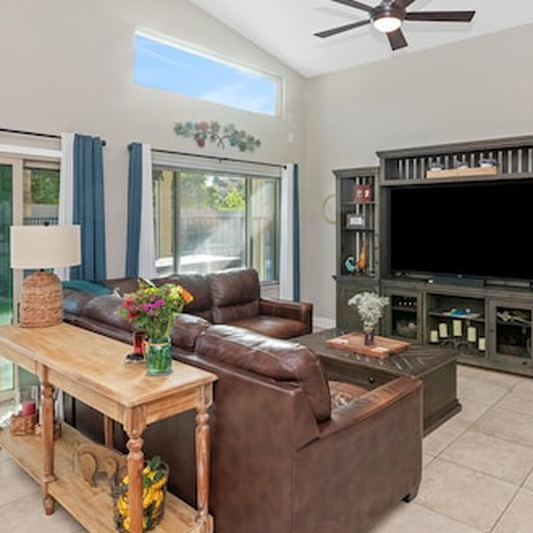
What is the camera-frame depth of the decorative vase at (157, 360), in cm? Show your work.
Edges: (158, 342), (158, 375)
Physical size parallel to the image plane ~ 14.8 cm
Apparent size = 375 - 342 = 33 px
Focal length ~ 480 px
Depth = focal length * physical size / apparent size = 480 * 14.8 / 33 = 215.3 cm
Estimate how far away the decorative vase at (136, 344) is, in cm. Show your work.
Edges: (136, 330), (134, 362)
Physical size parallel to the image plane ~ 15.6 cm
Apparent size = sqrt((136 - 134)**2 + (362 - 330)**2) = 32 px
Depth = focal length * physical size / apparent size = 480 * 15.6 / 32 = 234.0 cm
